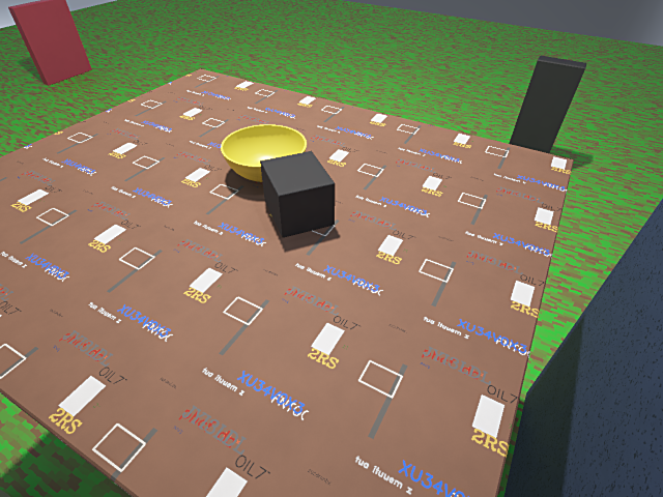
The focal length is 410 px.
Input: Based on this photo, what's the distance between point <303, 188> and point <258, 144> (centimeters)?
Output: 23
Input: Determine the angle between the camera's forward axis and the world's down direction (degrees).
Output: 47
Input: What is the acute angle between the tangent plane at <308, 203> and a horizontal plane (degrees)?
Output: 90
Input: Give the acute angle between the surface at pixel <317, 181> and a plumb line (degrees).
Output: 88
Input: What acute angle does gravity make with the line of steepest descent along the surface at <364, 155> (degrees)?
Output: 90
